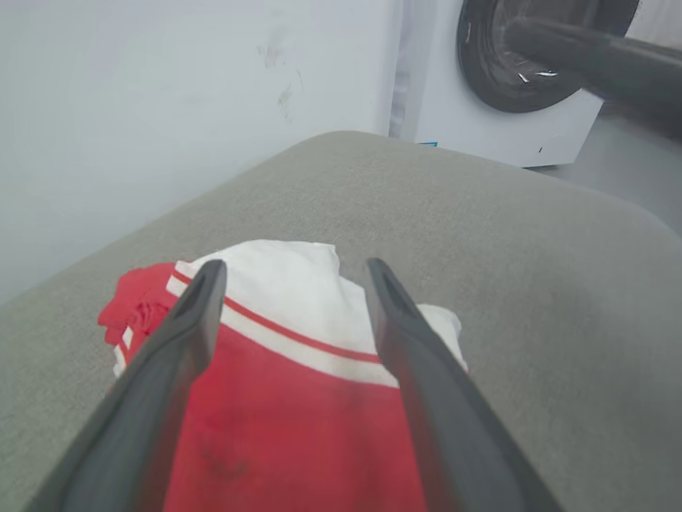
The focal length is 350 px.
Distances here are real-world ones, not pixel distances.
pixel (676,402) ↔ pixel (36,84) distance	0.633 m
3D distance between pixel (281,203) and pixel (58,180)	0.285 m
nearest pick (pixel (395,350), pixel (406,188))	pixel (395,350)
